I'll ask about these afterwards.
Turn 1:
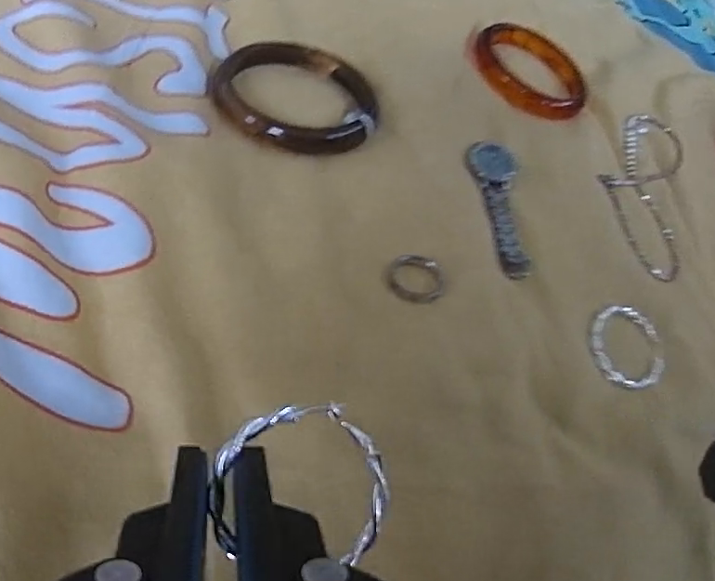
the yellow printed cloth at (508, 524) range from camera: 175 millimetres
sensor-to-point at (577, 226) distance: 266 millimetres
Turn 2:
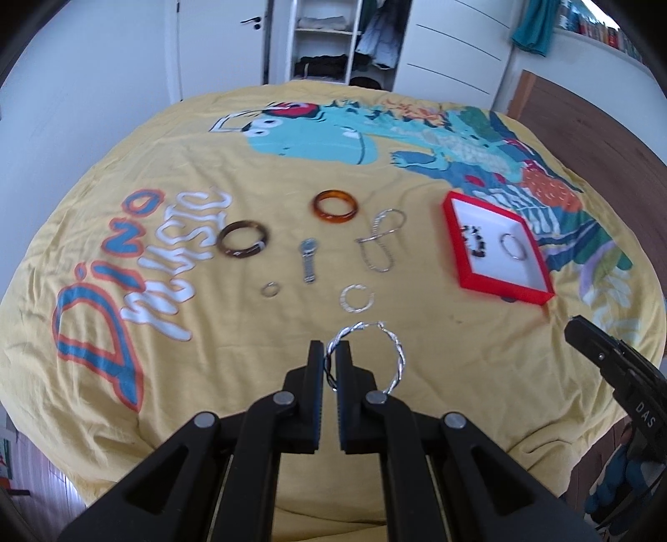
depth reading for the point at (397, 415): 70 millimetres
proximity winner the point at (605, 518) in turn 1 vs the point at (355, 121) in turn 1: the point at (605, 518) in turn 1
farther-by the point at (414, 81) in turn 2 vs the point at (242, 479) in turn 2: 1127 millimetres
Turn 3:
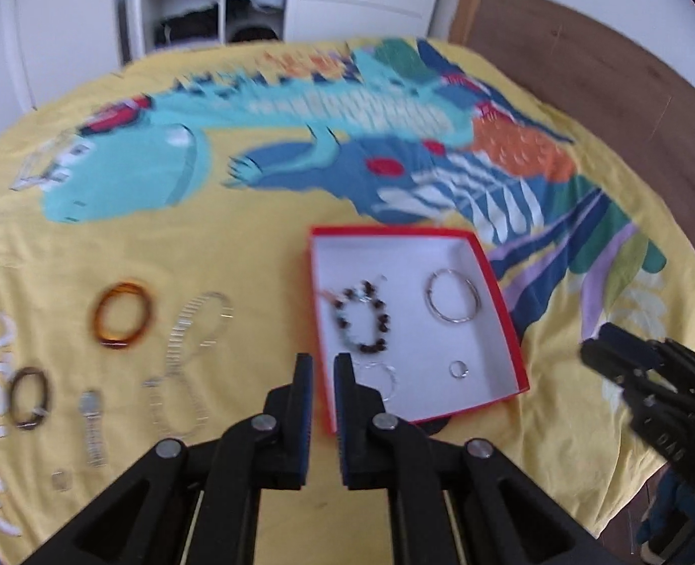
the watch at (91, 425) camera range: 192 millimetres
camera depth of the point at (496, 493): 51 millimetres
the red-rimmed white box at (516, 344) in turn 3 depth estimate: 290 millimetres
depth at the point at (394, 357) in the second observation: 277 millimetres
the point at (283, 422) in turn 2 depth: 72 millimetres
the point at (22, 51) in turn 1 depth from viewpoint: 207 millimetres
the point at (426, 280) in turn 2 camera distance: 348 millimetres
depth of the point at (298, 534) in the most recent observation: 187 millimetres
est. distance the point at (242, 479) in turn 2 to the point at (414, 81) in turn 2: 1794 millimetres
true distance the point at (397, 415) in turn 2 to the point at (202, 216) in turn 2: 404 millimetres
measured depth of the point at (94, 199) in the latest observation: 333 millimetres
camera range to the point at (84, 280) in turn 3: 265 millimetres
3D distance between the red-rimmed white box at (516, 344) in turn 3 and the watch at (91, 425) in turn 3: 436 millimetres
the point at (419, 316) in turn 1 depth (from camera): 206 millimetres
